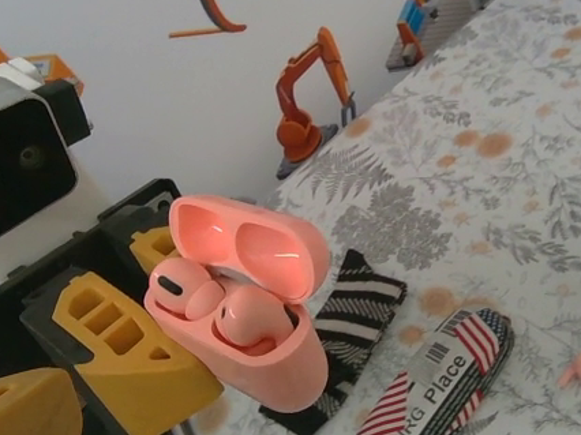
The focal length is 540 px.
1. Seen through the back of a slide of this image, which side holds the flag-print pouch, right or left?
left
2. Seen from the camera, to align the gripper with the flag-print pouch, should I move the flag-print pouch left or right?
left
